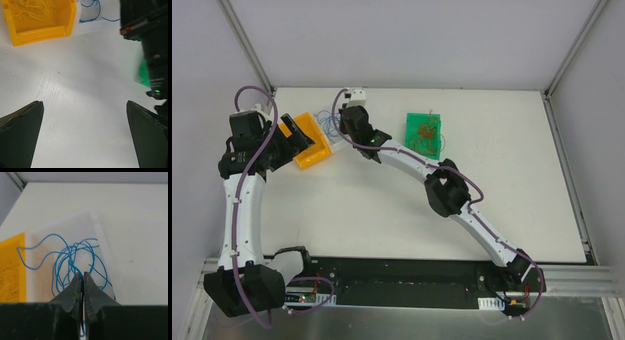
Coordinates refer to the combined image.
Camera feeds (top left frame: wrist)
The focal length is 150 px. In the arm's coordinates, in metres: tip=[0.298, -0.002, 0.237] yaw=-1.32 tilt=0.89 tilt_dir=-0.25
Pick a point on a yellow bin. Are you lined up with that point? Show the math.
Yellow bin: pixel (40, 33)
Going straight down, the gripper lands at: (36, 83)
Offset right in the image ≈ 0.002 m
Offset up in the image ≈ 0.100 m
Image right, in the arm's axes = (cos(yaw), sin(yaw)) = (cos(-1.32), sin(-1.32)) = (0.248, -0.969)
Image up, in the arm's axes = (-sin(yaw), cos(yaw)) = (0.969, 0.248)
Move = offset right × image right + offset up × image up = 0.002 × (0.248, -0.969) + 0.100 × (0.969, 0.248) = (0.097, 0.023) m
Goal = tip + move = (0.298, -0.002) + (0.097, 0.023) = (0.395, 0.021) m
Length of the move = √(0.097² + 0.023²) = 0.100 m
Lined up (within 0.02 m)? 0.100 ≥ 0.02, so no
